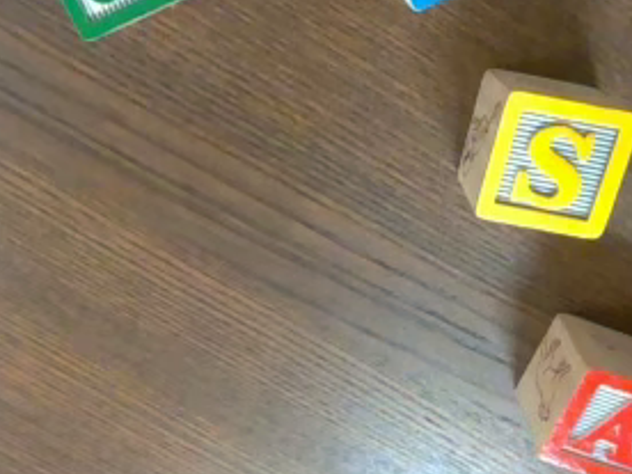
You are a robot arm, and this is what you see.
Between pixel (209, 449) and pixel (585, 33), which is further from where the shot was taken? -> pixel (209, 449)
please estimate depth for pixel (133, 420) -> approximately 23.5 cm
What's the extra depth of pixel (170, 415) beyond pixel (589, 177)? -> approximately 6.6 cm
